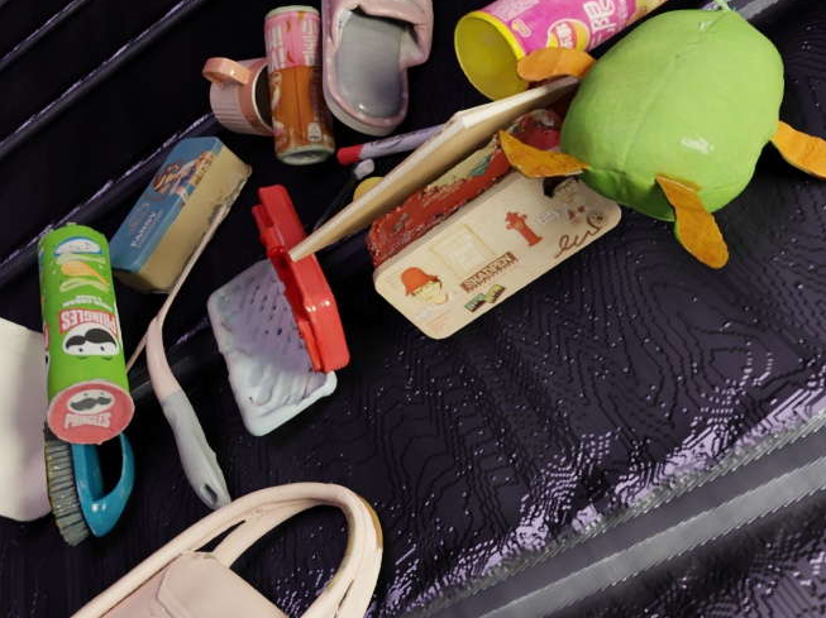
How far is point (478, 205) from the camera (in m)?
0.789
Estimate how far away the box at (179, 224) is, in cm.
119.6
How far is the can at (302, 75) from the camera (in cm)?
112.8
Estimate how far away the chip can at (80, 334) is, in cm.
105.4
